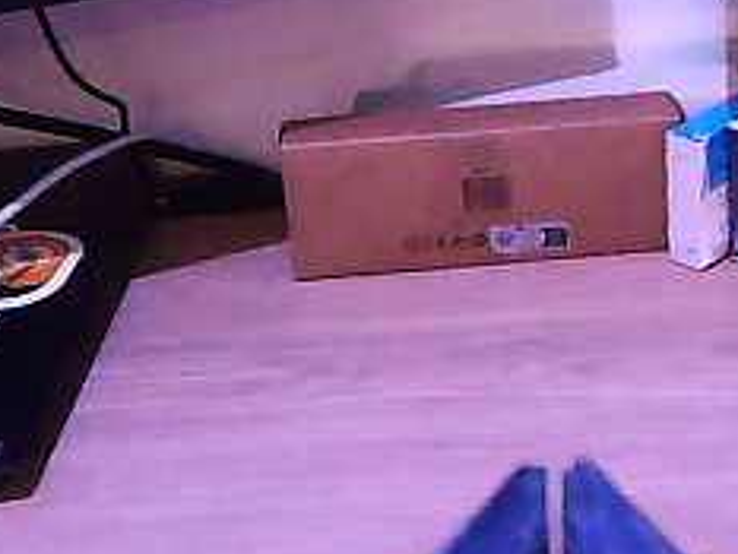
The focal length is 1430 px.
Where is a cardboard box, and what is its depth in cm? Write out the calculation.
Pixel: (530, 178)
Edges: (288, 200), (664, 171)
Span in the image = sqrt((664 - 288)^2 + (200 - 171)^2) = 377 px
Actual span ≈ 13.7 cm
Depth = focal length * actual span / span in the image = 1430 * 13.7 / 377 = 52.0 cm
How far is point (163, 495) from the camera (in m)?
0.413
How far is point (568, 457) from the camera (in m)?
0.416
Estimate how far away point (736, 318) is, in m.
0.482
